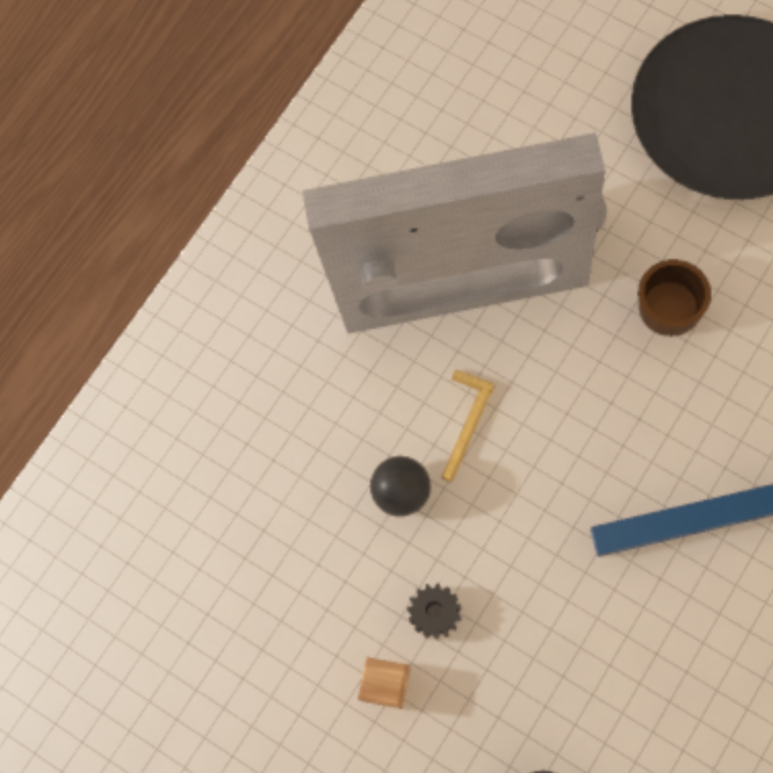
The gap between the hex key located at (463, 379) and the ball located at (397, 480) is 1.3 cm.
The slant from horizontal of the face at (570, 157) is 0 deg.
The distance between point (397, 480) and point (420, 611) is 9.1 cm.
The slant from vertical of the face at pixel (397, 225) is 0 deg.
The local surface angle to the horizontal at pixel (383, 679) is 0 deg.
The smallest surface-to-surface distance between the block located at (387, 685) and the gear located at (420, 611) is 2.3 cm.
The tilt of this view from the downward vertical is 19 deg.
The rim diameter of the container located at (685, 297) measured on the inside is 4.4 cm.
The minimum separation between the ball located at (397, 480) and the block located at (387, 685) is 9.9 cm.
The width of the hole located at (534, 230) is 5.3 cm.
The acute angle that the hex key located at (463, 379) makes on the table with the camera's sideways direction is 66 deg.
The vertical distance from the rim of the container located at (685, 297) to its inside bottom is 2.5 cm.
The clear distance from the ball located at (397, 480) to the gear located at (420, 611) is 4.9 cm.
